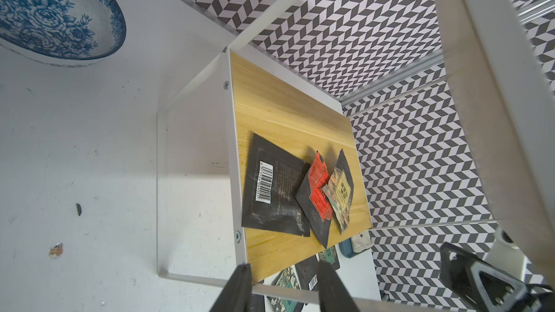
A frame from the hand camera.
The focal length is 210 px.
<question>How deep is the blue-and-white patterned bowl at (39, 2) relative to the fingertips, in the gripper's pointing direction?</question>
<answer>Roughly 195 mm</answer>
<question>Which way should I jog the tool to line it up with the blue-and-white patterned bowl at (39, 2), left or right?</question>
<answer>Left</answer>
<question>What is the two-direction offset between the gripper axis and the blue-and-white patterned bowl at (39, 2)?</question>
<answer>Left 242 mm, up 117 mm</answer>
